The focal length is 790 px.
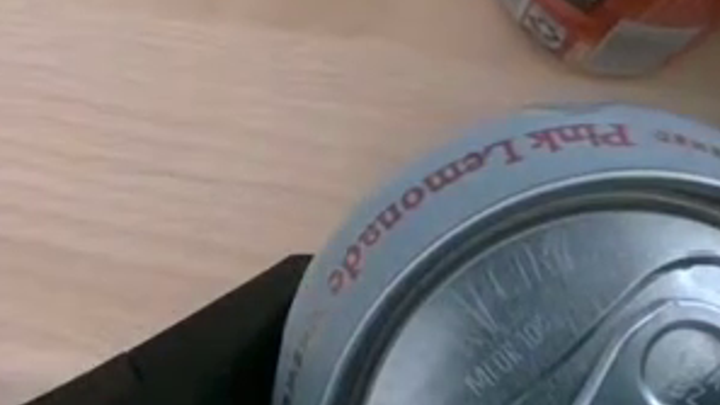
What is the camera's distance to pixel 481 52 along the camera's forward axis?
0.207m

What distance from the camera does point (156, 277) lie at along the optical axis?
0.207m

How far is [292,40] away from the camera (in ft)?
0.692

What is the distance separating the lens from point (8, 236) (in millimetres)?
210

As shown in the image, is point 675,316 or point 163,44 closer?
point 675,316

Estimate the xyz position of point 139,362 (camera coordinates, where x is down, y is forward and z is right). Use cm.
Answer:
(1.5, 7.9, -2.0)

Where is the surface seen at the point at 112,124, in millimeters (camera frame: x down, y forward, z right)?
(-20, 212, -61)

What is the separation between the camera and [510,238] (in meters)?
0.073

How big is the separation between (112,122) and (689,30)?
0.470 ft

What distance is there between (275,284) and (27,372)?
0.131 metres

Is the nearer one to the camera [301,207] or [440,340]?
[440,340]

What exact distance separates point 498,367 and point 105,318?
15.2cm

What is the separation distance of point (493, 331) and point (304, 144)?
0.140 metres

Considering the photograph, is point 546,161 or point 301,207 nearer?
point 546,161

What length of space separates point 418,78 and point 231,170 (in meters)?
0.053

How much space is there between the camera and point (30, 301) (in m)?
0.208

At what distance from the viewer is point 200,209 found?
20.8cm

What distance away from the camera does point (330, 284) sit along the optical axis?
82mm

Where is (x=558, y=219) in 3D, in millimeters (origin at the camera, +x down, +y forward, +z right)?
(2, 72, 19)

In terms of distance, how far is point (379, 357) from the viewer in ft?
0.243

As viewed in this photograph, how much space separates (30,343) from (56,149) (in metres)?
0.047
